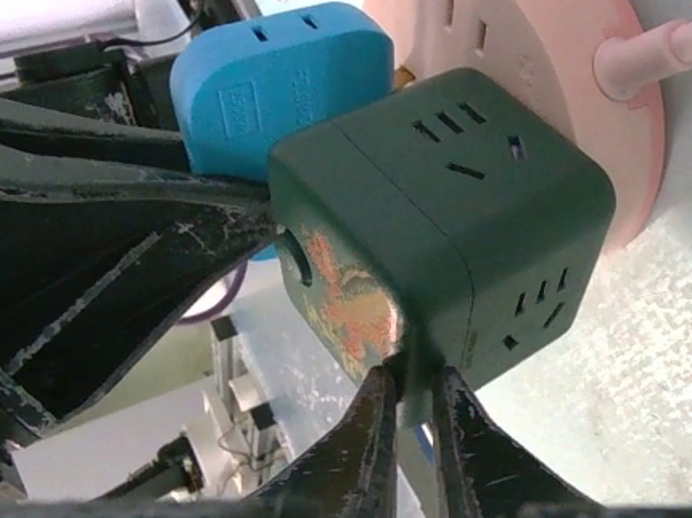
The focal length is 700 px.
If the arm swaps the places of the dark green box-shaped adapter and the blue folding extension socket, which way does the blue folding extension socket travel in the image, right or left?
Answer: right
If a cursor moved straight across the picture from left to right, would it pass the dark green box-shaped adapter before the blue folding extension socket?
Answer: no
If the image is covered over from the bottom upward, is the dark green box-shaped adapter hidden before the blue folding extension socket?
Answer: yes
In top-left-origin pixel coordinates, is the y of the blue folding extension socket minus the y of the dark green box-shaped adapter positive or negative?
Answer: negative
